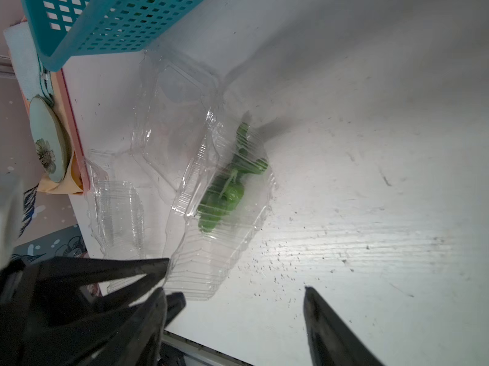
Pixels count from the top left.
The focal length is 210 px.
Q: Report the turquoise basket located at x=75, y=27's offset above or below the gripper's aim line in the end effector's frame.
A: 12.1 cm up
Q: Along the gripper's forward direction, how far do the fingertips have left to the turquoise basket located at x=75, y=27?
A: 15.9 cm
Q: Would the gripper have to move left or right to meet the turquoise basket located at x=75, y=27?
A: left
